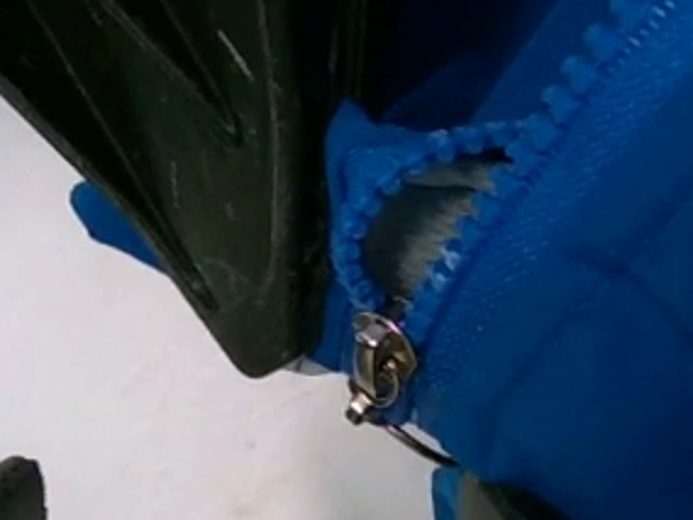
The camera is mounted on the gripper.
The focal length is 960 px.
Prompt: how far is it point (13, 62) to point (123, 455)
Measure in inches.
Response: Estimated: 8.5 inches.

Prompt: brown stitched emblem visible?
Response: No.

Prompt: Give a pixel on a metal zipper slider, and its distance along the optical axis in inches.
Response: (379, 369), 4.6 inches

